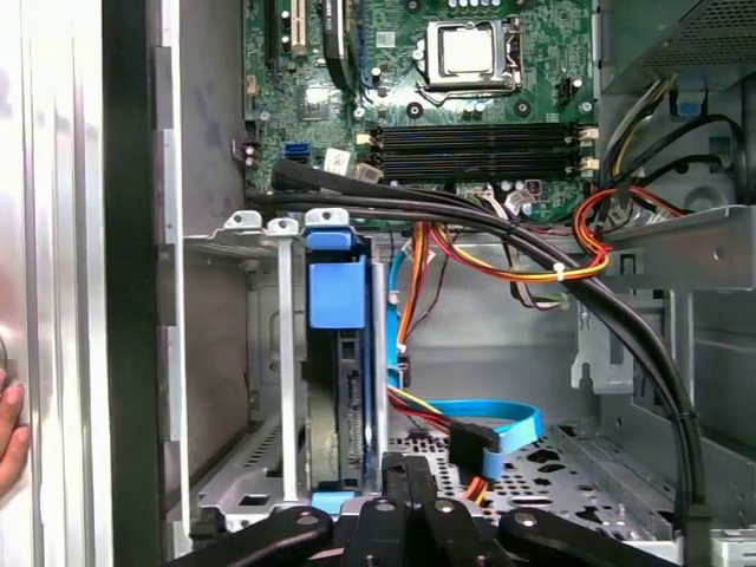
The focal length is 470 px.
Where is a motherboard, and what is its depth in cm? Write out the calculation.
Location: (455, 95)
Edge pixels: (246, 111), (593, 111)
Apparent size = 593 − 246 = 347 px
Actual size ≈ 24.1 cm
Depth = focal length × actual size ÷ apparent size = 470 × 24.1 ÷ 347 = 32.6 cm
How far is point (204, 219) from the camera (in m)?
0.265
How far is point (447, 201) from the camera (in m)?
0.265
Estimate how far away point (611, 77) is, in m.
0.316
